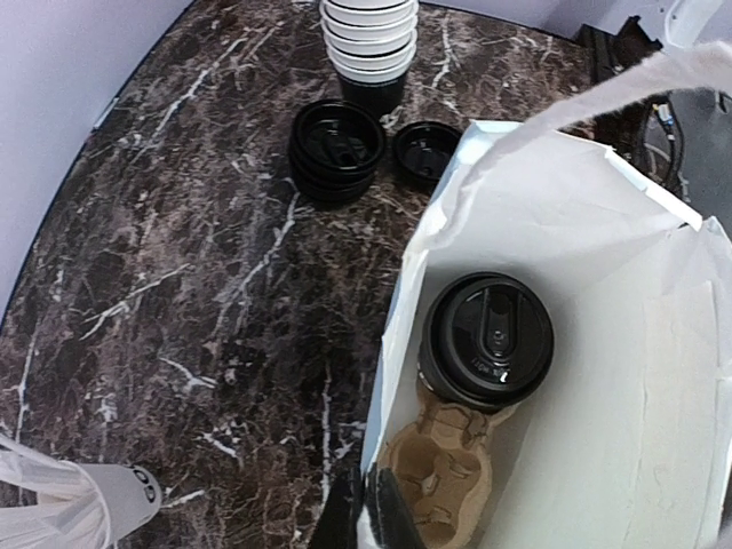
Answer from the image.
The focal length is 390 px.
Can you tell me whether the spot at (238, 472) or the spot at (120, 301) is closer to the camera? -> spot at (238, 472)
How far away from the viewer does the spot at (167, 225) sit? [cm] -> 42.2
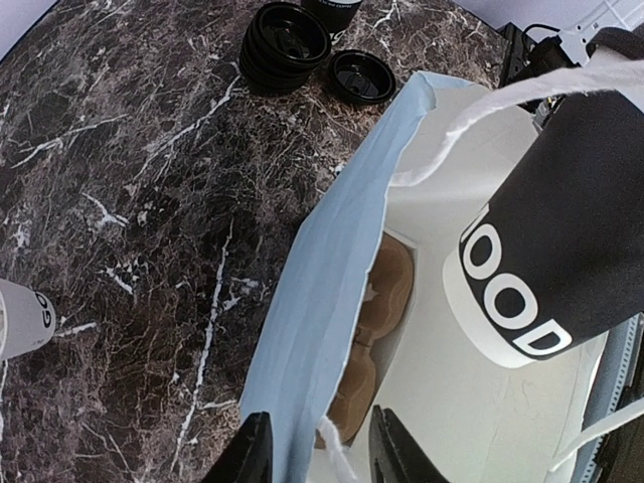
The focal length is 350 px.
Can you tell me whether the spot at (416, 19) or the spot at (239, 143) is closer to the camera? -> spot at (239, 143)
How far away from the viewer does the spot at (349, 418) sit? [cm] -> 28.9
